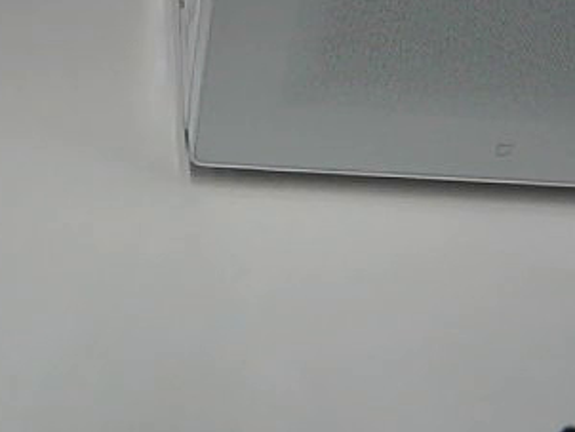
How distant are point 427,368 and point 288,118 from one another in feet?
0.479

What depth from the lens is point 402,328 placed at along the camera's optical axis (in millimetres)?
472

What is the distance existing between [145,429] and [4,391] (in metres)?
0.067

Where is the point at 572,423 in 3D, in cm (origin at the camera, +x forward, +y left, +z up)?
(44.6, -12.9, -9.5)

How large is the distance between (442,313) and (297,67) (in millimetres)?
143

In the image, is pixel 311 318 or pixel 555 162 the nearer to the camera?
pixel 311 318

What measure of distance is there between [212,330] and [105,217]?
0.093 meters

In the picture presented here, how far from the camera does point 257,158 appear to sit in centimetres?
51.5

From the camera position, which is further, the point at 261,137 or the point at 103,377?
the point at 261,137

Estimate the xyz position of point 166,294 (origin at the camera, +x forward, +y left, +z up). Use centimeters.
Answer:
(46.5, 6.0, -3.9)

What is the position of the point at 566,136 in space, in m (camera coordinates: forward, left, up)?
(0.524, -0.146, 0.042)

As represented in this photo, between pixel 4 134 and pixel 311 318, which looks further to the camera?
pixel 4 134

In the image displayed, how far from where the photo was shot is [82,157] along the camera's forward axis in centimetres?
52.8

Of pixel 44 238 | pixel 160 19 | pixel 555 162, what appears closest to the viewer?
pixel 44 238

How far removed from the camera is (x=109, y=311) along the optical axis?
0.452 m

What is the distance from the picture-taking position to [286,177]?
1.763ft

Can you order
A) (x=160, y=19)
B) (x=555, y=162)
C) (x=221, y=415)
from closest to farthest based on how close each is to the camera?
(x=221, y=415)
(x=555, y=162)
(x=160, y=19)

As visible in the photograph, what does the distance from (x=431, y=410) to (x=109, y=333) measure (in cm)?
15.4

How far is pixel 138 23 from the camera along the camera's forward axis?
62.6 centimetres

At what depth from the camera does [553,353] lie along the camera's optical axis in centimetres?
47.4

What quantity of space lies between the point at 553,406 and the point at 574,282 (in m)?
0.084

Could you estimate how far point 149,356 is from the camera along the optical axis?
436mm

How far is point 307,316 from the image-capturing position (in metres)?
0.466
